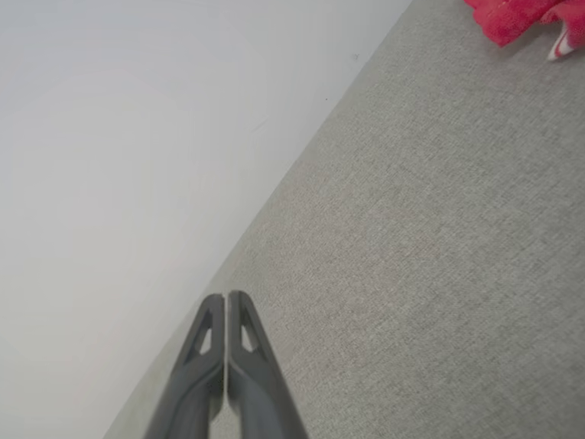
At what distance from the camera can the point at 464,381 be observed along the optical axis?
0.569 feet

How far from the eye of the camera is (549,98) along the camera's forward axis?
209 mm

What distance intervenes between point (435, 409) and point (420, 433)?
13 mm

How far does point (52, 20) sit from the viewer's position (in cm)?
45.5

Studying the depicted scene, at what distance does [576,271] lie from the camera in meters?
0.16

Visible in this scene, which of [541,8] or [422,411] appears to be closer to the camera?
[422,411]

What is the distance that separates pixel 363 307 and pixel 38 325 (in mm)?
702

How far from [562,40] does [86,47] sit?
514mm

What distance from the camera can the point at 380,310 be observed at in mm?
224

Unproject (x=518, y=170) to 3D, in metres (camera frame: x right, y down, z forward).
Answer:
(0.105, -0.022, 0.202)

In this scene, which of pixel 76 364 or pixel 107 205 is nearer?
pixel 107 205

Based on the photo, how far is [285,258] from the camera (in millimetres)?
332

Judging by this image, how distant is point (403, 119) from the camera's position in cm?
29.7

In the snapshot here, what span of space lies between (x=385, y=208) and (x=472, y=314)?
94 millimetres

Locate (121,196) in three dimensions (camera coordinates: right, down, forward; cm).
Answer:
(-28.1, -3.8, 58.9)

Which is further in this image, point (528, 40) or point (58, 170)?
point (58, 170)

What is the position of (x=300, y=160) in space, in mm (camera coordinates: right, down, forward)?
(7, -63, 419)

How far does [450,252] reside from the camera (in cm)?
20.8

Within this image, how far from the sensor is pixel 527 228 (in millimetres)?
185

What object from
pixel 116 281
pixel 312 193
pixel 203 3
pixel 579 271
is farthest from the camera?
pixel 116 281

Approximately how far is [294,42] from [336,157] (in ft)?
0.94

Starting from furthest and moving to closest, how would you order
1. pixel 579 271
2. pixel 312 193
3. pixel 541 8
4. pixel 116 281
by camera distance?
pixel 116 281 > pixel 312 193 > pixel 541 8 > pixel 579 271

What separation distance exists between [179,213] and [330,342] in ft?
1.48
